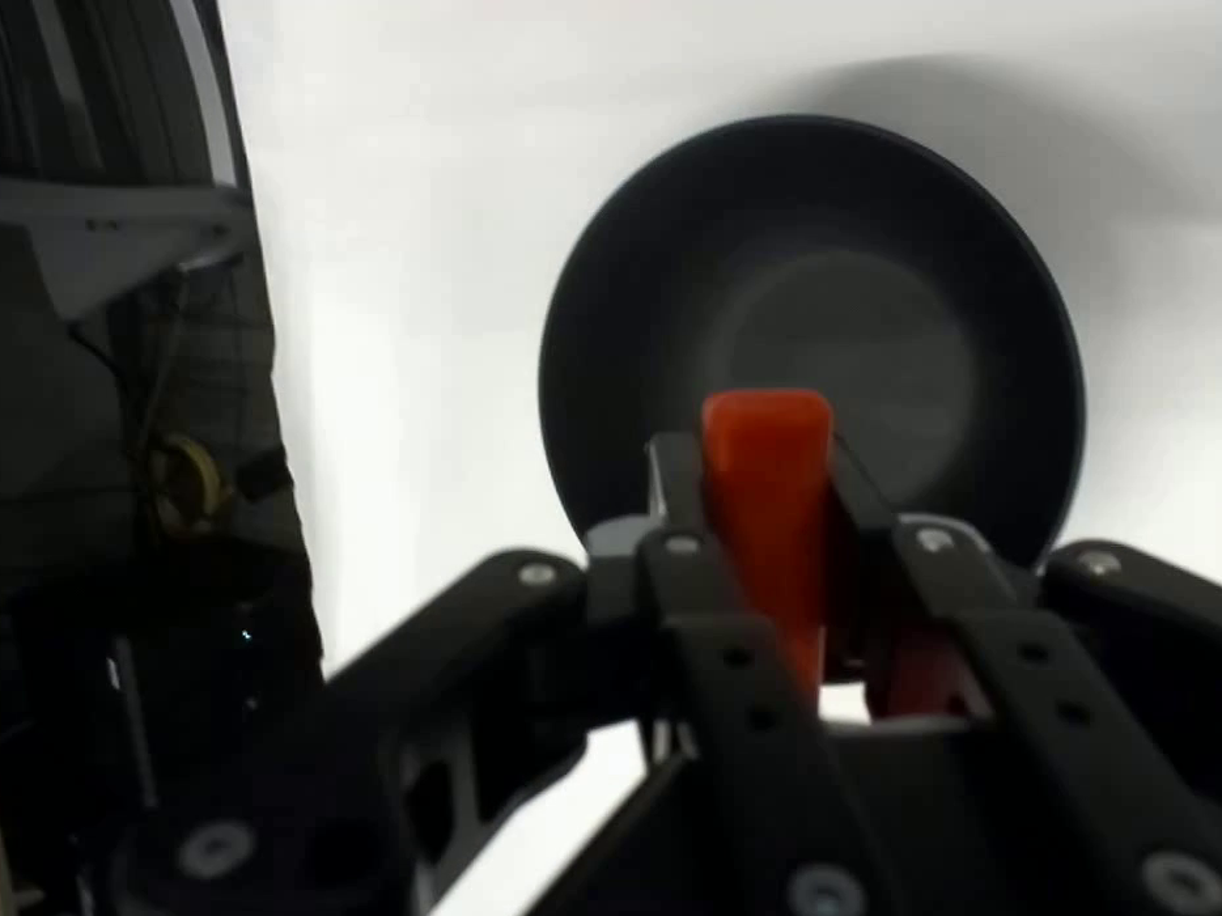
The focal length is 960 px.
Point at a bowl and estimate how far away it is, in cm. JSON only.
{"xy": [635, 288], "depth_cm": 38.7}
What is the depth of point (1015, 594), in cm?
11.5
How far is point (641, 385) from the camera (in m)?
0.403
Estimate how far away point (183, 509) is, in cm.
194.8
